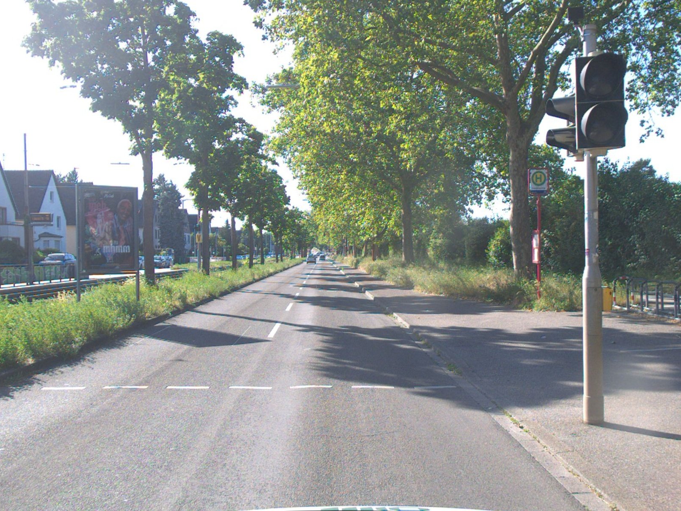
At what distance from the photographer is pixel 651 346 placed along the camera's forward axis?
9.96 metres

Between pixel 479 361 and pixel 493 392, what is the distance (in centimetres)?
164

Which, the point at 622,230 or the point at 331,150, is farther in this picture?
the point at 331,150

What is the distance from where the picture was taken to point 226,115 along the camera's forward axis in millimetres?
29473

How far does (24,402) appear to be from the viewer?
23.4 ft

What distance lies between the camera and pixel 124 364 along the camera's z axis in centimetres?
956

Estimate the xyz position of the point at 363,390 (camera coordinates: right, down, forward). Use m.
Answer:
(0.26, 1.45, 7.76)

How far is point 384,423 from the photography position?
6182 millimetres

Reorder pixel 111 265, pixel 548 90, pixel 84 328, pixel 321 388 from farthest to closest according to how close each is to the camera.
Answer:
pixel 548 90 > pixel 111 265 > pixel 84 328 > pixel 321 388

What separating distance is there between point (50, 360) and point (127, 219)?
24.0ft

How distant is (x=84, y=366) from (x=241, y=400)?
3.25m

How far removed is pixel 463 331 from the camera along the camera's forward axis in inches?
494

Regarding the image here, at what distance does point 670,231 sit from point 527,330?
10.5 metres

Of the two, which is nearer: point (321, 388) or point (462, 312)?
point (321, 388)

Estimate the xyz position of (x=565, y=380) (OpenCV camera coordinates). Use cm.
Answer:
(258, 137, 789)

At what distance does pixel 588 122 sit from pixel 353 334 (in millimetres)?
7919

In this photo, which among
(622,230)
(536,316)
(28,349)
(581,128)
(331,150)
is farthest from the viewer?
(331,150)

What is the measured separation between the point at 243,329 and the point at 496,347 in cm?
573

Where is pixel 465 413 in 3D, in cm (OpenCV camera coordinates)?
(121, 145, 665)

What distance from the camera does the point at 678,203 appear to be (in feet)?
72.5

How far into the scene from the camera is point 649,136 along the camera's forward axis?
2041 centimetres

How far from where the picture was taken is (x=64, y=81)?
19.2 metres

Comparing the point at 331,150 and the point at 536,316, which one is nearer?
the point at 536,316
